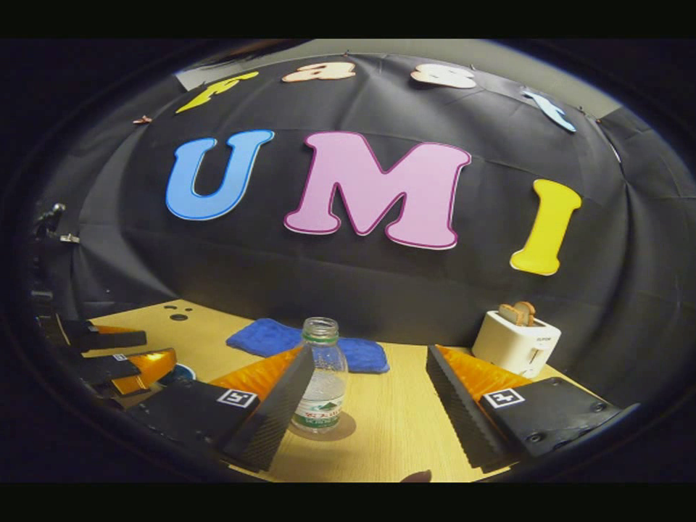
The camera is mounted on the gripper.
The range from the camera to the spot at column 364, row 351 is 51.3 centimetres.
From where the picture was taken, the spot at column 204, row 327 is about 51.9 centimetres away.
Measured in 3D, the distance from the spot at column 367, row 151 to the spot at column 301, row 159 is 16.1 centimetres.
